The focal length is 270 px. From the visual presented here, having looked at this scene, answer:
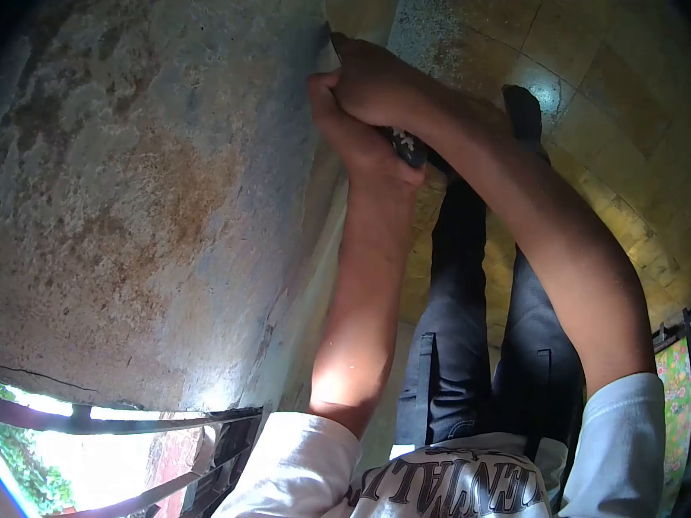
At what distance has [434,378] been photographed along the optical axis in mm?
423

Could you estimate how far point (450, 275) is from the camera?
1.761 feet

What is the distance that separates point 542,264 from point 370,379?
0.635 ft

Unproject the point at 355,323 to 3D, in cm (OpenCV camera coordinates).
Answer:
(0.8, 5.8, 23.4)

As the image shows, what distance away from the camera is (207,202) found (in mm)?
159

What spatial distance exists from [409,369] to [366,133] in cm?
43.9

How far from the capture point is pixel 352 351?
0.242 m

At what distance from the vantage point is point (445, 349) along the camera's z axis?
17.87 inches

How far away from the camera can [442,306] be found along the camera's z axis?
1.646 ft

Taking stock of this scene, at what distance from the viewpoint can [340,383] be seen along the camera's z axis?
0.251m

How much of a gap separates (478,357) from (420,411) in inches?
6.10

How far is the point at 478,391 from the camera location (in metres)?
0.397

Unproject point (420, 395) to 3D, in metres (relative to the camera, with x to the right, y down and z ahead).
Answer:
(0.132, 0.243, 0.414)

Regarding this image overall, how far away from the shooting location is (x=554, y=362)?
291mm

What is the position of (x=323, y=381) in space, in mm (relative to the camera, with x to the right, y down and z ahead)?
(-25, 131, 262)
